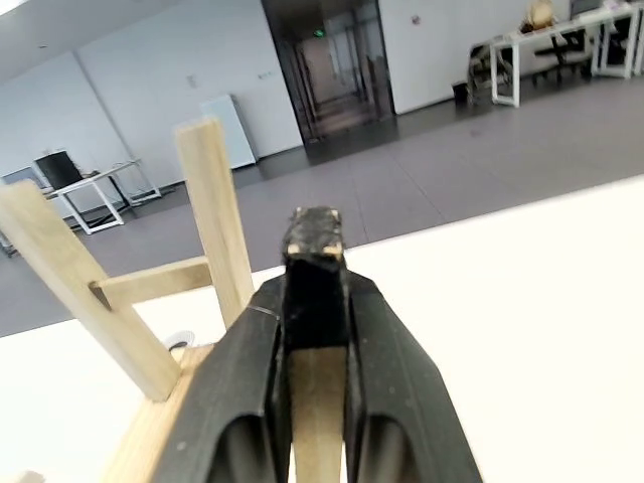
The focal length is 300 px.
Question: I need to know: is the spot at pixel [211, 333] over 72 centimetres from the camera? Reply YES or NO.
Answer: NO

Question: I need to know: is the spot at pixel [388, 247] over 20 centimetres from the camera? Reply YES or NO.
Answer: YES

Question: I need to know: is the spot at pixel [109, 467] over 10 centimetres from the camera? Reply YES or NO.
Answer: YES

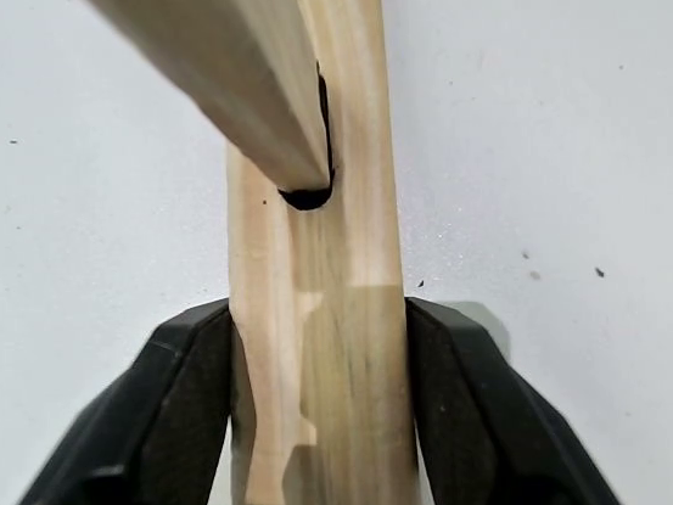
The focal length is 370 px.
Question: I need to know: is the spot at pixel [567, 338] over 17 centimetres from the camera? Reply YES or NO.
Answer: NO

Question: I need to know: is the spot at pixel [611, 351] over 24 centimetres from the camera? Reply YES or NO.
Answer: NO

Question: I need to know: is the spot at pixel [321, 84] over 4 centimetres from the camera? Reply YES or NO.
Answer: YES

